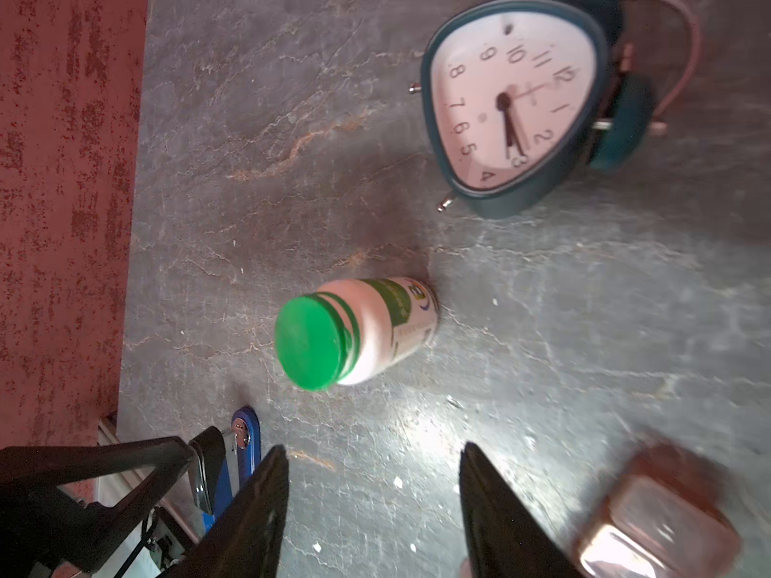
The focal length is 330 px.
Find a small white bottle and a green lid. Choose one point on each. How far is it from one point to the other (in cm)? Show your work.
Small white bottle: pixel (347, 330), depth ≈ 14.1 cm
Green lid: pixel (312, 335), depth ≈ 14.1 cm
Difference in the image plane ≈ 1.6 cm
Depth difference = 14.1 − 14.1 = 0.0 cm
Distance = √(difference in the image plane² + depth difference²) = √(1.6² + 0.0²) = 1.6 cm
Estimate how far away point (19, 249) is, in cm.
42.1
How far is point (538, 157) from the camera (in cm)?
14.1
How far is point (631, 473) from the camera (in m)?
0.161
